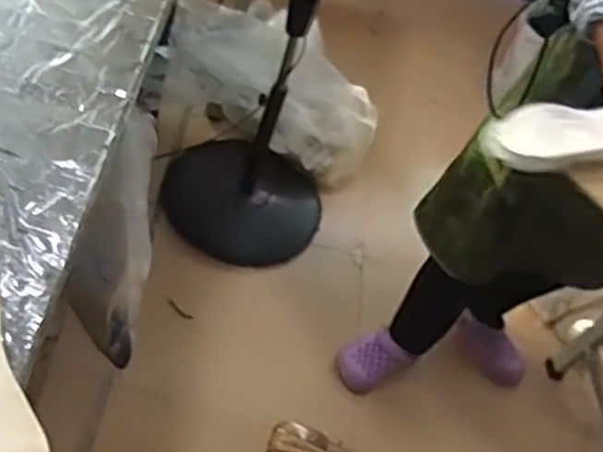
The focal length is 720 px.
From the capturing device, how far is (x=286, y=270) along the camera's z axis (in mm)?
1801

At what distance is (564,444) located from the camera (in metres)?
1.66

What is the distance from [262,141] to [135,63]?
756 mm

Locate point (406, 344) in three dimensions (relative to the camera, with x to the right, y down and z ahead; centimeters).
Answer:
(20.5, 24.9, 161.2)

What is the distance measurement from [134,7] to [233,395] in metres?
0.86

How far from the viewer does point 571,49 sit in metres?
1.10

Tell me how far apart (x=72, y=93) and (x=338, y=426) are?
963mm

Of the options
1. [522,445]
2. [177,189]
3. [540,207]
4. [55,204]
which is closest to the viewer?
[55,204]

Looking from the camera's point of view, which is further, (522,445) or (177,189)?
(177,189)

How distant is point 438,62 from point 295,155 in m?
1.10

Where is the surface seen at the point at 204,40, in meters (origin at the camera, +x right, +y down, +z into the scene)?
(-0.219, -0.411, 1.588)

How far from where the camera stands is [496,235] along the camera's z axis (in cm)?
129.5

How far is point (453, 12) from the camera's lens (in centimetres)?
264.8

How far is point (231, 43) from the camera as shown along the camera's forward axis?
174.3 centimetres

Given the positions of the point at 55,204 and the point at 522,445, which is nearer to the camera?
the point at 55,204

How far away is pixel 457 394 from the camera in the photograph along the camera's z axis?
166.8 centimetres

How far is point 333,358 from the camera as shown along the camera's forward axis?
5.397ft

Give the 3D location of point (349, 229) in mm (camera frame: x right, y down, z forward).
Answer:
(105, 8, 1866)

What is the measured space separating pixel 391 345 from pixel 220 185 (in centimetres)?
54.8

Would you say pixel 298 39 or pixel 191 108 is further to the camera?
pixel 191 108

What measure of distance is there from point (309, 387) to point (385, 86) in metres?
1.55

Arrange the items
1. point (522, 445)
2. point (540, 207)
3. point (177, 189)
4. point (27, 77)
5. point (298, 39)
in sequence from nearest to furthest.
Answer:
point (27, 77)
point (540, 207)
point (298, 39)
point (522, 445)
point (177, 189)

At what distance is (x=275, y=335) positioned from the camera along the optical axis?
1.65 meters
